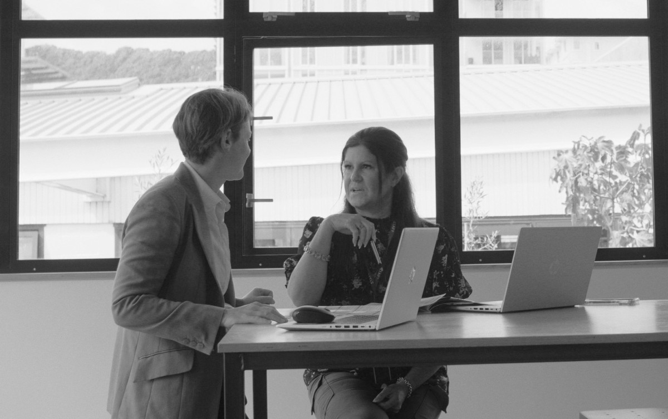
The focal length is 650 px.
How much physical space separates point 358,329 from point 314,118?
6.63 feet

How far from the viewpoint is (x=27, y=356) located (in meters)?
3.03

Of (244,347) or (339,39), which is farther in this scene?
(339,39)

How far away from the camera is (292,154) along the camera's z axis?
127 inches

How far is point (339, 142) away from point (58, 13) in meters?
1.52

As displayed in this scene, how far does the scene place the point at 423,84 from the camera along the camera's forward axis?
326 cm

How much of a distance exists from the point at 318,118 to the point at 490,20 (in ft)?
3.30

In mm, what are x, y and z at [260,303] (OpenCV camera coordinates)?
(-170, 218, 1488)

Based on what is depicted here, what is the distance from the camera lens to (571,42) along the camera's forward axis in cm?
332

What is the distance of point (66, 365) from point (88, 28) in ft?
5.35

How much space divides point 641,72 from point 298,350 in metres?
2.86

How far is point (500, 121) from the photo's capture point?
10.8ft

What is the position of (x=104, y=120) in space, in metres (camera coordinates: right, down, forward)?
(-1.14, -0.44, 3.21)

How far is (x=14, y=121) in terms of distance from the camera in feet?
10.3

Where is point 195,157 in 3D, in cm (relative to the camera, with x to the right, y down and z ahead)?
(-37, -14, 172)

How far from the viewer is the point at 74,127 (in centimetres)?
320

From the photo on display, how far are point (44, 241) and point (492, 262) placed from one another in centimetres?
221

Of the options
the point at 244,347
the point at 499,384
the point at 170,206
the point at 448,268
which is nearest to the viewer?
the point at 244,347

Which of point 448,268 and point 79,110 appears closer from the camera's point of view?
point 448,268

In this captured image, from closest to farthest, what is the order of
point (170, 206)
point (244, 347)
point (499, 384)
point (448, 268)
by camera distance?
point (244, 347), point (170, 206), point (448, 268), point (499, 384)

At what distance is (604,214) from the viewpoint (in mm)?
3293

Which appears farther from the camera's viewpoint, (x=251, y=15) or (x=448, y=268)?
(x=251, y=15)

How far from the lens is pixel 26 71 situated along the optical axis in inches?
126
